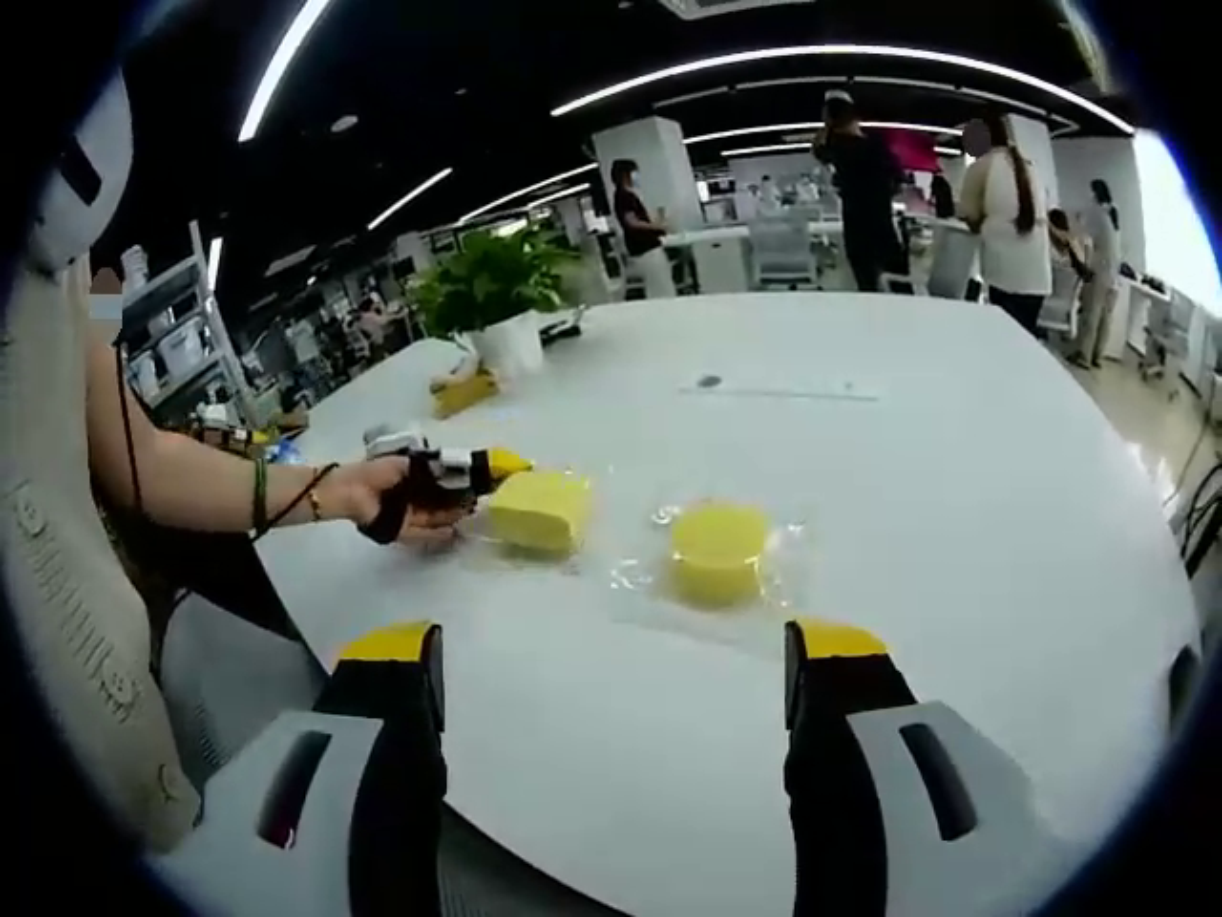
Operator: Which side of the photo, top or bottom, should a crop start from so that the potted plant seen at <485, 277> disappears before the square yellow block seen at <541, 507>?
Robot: Top.
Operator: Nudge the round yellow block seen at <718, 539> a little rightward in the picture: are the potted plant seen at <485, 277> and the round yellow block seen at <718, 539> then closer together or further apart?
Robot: Further apart.
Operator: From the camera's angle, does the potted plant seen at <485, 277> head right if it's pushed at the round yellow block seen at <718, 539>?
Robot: Yes.
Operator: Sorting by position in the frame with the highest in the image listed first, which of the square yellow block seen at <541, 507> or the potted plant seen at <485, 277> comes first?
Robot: The potted plant.
